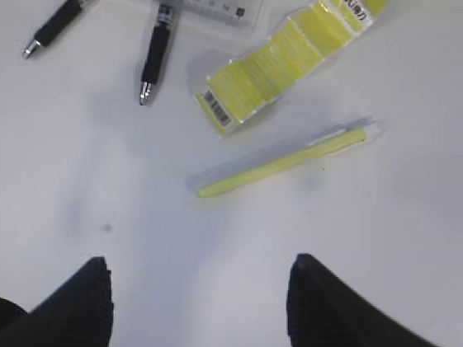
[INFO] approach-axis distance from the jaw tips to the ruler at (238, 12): 0.190 m.
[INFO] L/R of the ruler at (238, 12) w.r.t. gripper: Right.
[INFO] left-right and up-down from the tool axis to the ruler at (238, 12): Right: 0.031 m and up: 0.064 m.
